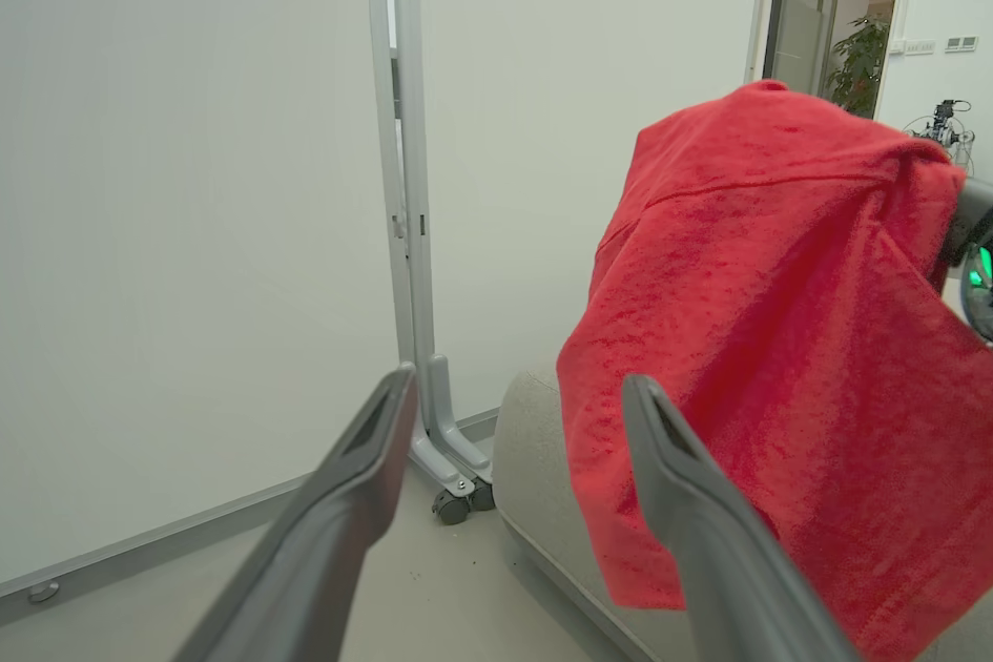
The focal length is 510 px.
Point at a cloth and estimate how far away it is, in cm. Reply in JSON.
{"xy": [907, 466], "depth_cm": 16.1}
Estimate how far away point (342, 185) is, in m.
0.780
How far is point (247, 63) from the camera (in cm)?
65.6
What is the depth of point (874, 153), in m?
0.149
